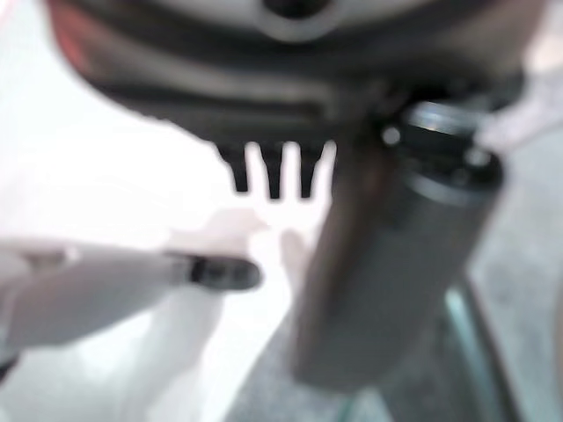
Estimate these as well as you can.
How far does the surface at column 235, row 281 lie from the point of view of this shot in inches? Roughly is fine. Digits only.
18
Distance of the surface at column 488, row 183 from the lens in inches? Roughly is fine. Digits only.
2
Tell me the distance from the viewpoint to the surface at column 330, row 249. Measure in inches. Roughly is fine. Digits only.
3
